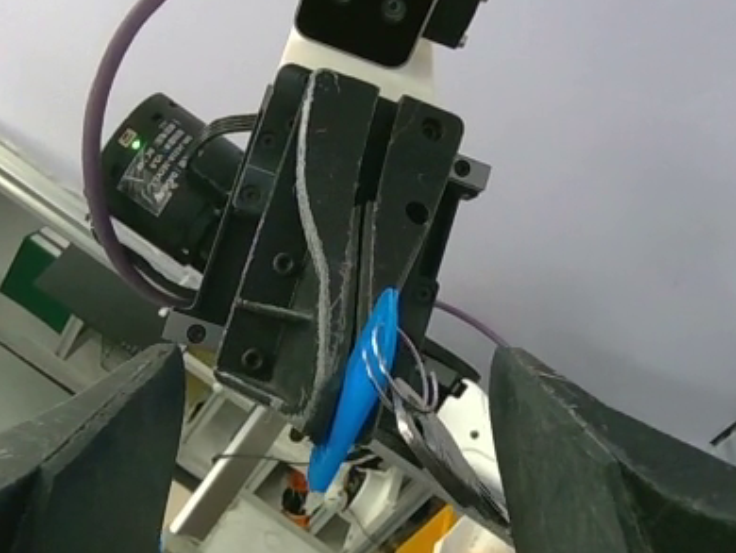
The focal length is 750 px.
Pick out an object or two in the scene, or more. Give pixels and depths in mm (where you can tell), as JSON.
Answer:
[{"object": "tag", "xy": [359, 382], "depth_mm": 136}, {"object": "thin keyring", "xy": [414, 363]}, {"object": "small key", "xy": [453, 457]}]

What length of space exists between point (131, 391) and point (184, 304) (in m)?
0.130

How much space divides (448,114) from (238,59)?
496 mm

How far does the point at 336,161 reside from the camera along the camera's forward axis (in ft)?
0.698

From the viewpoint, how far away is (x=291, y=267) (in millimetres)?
219

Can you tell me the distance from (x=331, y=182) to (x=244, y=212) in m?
0.035

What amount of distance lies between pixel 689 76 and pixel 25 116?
0.636 m

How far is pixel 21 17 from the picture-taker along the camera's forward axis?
0.711 metres

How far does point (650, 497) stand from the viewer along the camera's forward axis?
0.249ft

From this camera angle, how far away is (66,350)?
3.430m

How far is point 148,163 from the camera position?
29.3 cm

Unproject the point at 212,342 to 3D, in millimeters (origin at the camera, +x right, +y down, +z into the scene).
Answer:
(-48, 20, 227)

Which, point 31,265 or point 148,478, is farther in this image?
point 31,265

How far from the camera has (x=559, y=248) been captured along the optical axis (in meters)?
0.696

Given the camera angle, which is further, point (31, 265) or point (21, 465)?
point (31, 265)

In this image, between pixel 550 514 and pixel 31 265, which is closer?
pixel 550 514

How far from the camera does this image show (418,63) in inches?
10.32

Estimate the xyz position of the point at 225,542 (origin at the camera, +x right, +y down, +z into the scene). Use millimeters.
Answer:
(-548, 1022, 2847)
